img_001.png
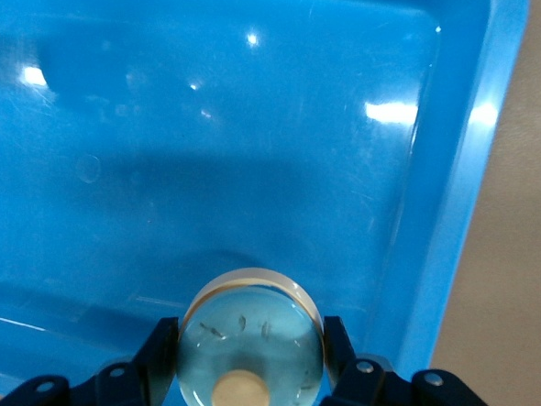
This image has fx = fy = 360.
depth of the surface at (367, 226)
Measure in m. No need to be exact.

0.19 meters

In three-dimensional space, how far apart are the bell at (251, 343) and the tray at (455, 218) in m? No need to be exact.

0.10 meters

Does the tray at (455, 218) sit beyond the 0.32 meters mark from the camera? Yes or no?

no

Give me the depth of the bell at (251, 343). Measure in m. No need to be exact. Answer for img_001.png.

0.12 meters

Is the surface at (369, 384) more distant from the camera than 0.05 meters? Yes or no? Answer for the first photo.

yes

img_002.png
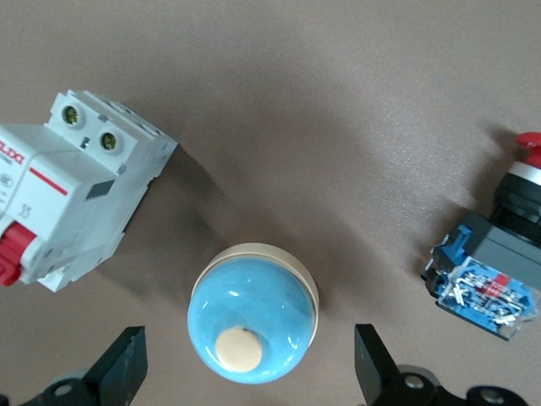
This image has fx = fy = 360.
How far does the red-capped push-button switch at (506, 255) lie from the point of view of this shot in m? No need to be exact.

0.13 meters

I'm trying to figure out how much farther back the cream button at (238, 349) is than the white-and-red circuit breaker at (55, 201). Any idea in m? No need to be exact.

0.03 meters

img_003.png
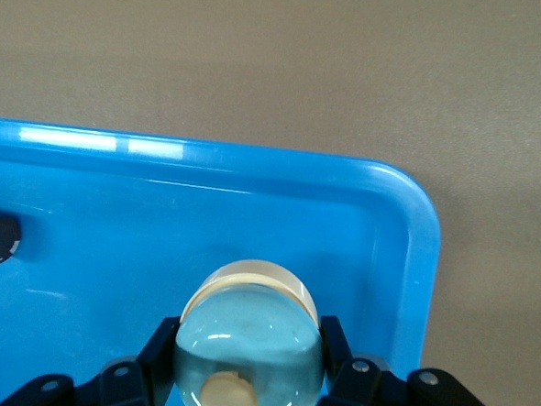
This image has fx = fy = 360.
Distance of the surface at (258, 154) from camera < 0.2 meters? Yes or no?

yes

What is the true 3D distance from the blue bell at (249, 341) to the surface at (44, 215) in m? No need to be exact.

0.17 meters

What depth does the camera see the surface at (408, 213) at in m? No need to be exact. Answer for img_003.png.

0.16 meters

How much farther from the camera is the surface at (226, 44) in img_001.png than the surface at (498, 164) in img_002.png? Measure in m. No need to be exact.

0.03 meters

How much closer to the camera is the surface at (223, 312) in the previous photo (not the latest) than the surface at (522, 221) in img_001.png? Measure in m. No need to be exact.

0.03 meters

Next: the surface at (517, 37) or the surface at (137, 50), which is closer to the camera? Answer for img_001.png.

the surface at (517, 37)

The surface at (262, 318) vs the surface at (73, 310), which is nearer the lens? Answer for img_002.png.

the surface at (262, 318)

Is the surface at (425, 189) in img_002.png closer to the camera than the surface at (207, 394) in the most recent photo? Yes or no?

no

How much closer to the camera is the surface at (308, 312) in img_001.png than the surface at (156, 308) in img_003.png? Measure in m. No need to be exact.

0.07 meters

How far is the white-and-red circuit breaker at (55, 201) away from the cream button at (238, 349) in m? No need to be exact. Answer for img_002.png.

0.09 meters

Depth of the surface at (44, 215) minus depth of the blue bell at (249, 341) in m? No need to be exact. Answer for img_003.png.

0.10 meters

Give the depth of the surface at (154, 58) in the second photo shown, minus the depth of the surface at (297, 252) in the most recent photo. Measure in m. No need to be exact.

-0.03 meters

